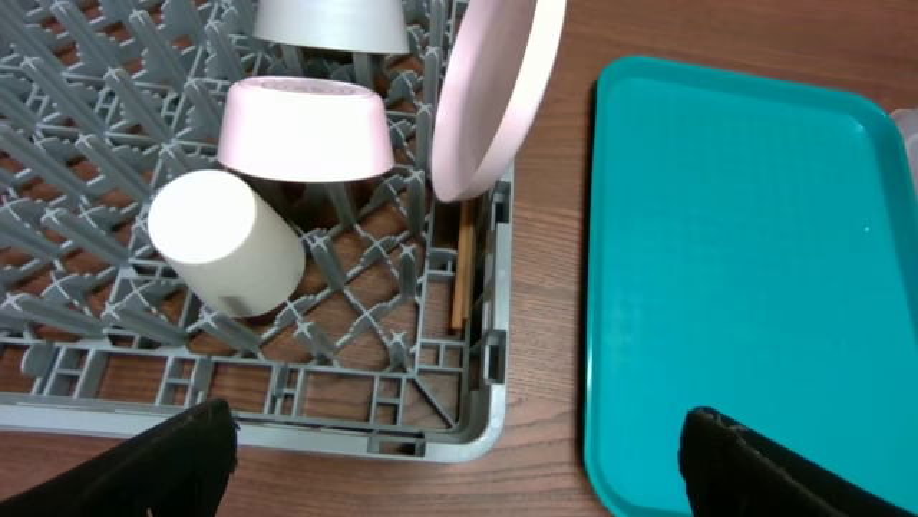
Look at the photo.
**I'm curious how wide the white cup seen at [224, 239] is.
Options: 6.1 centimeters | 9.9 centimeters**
6.1 centimeters

